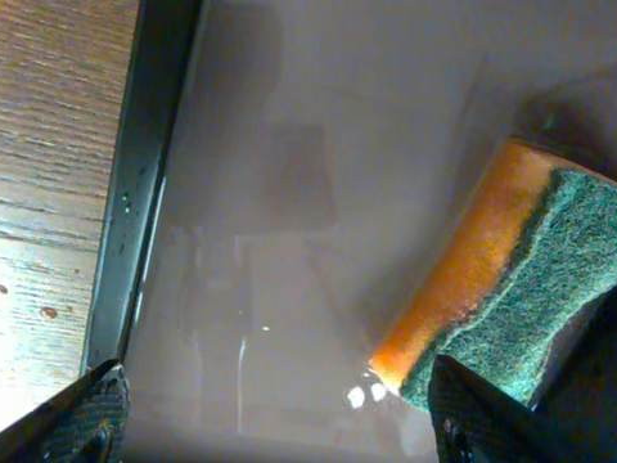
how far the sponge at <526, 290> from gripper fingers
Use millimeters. 84 millimeters
